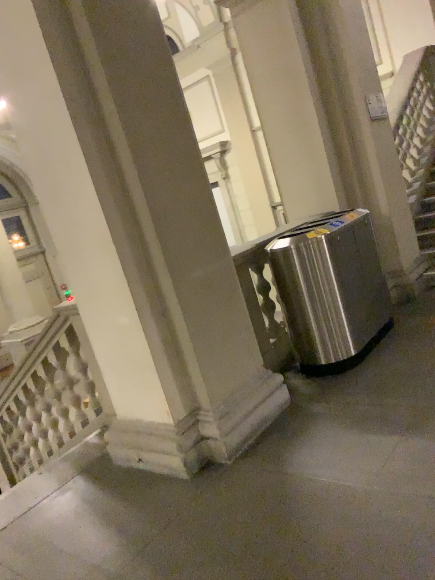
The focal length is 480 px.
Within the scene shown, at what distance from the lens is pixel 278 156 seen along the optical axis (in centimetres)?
478

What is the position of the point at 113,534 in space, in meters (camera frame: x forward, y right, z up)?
(2.35, -0.50, -1.22)

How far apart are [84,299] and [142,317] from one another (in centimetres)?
52

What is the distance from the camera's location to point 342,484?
2197 millimetres

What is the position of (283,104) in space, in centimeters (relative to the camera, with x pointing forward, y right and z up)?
(453, 63, 168)

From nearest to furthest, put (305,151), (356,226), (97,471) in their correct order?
(97,471) → (356,226) → (305,151)

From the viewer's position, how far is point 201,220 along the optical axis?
9.48 ft

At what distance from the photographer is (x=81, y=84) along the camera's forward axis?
2.51m

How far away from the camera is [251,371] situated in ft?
10.1

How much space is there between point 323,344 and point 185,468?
51.3 inches

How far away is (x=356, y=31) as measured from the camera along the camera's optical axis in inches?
177

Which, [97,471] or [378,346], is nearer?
[97,471]

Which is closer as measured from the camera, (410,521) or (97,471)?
(410,521)

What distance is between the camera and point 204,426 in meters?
2.73

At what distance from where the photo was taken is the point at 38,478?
3.11 metres

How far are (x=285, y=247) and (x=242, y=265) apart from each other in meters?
0.55

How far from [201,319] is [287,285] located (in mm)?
856

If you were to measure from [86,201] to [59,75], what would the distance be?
0.65 metres

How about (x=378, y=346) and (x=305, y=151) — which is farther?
(x=305, y=151)

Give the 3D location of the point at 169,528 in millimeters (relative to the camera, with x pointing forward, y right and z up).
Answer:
(2270, -218, -1147)

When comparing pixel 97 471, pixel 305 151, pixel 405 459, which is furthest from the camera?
pixel 305 151

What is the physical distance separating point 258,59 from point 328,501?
392 cm

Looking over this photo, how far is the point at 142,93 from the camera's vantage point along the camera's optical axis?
8.65 feet
